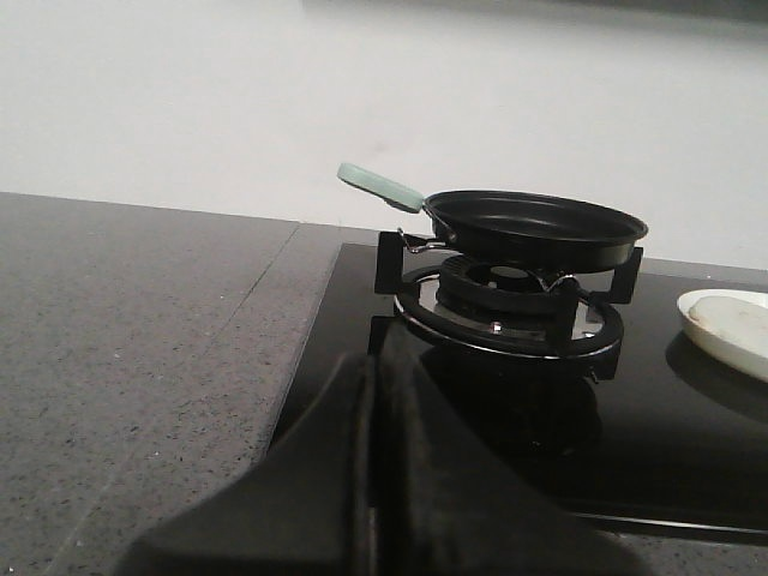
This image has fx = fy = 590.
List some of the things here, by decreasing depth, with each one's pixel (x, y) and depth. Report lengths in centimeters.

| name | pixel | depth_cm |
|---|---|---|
| black frying pan | [525, 231] | 49.3 |
| white plate | [721, 348] | 41.1 |
| black gas stove | [443, 412] | 9.5 |

